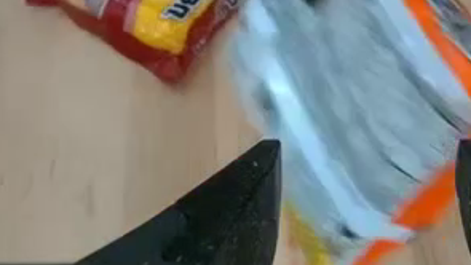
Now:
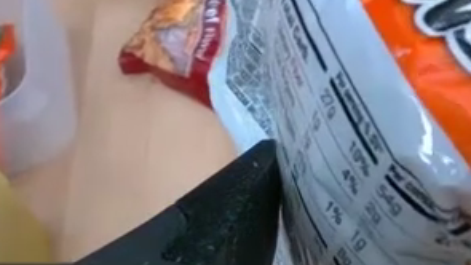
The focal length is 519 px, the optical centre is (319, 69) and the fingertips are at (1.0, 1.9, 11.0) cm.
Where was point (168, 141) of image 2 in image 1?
[69, 81]
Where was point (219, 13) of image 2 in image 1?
out of view
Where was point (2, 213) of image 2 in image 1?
out of view
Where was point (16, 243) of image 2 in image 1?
out of view
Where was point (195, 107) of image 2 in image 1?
[105, 50]
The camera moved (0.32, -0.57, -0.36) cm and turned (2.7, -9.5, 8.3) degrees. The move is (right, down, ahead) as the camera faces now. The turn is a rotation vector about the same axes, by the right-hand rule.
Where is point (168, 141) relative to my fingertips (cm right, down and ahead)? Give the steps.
Same point in image 1: (69, 81)
Lens distortion: small
With the camera's turn undone = (69, 81) rotated by (-2.7, 9.5, -8.3) degrees = (173, 132)
Parallax in y = 132 - 141 = -9 px, too small to triangulate
Depth: about 32.9 cm
Right of the camera = (x - centre x) * depth / focal length = (168 - 319) * 32.9 / 519 = -9.6 cm
Down from the camera = (y - centre y) * depth / focal length = (141 - 69) * 32.9 / 519 = 4.6 cm
Offset = (right, down, depth) - fingertips = (-9.6, 4.6, 32.9) - (1.0, 1.9, 11.0) = (-10.6, 2.7, 21.9) cm
Is that point where the fingertips would close? no
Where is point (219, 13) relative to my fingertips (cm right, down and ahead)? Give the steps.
Same point in image 1: out of view, so can't triangulate
Depth: about 34.7 cm
Right of the camera = (x - centre x) * depth / focal length = (219 - 319) * 34.7 / 519 = -6.7 cm
Down from the camera = (y - centre y) * depth / focal length = (13 - 69) * 34.7 / 519 = -3.7 cm
Offset = (right, down, depth) - fingertips = (-6.7, -3.7, 34.7) - (1.0, 1.9, 11.0) = (-7.7, -5.6, 23.7) cm
Is that point where the fingertips would close? no
